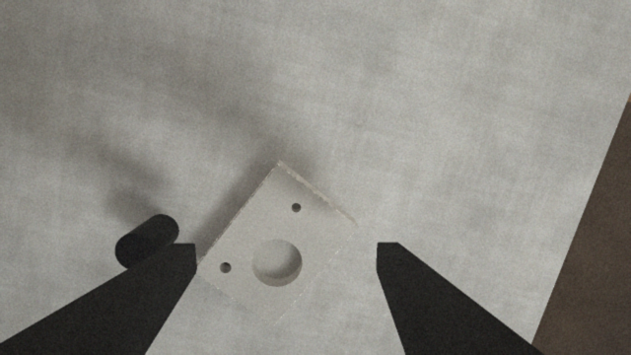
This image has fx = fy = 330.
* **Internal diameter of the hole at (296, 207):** 0.5 centimetres
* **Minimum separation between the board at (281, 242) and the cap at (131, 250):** 1.6 centimetres
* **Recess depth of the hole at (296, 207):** 0.5 centimetres
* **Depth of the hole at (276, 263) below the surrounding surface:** 0.8 centimetres
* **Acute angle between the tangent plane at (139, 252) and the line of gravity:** 90 deg
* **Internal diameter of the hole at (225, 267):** 0.6 centimetres
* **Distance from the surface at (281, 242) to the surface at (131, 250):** 6.6 centimetres
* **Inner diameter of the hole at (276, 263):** 2.5 centimetres
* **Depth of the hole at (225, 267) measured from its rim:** 0.8 centimetres
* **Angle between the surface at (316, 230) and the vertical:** 90 deg
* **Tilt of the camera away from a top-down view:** 11 deg
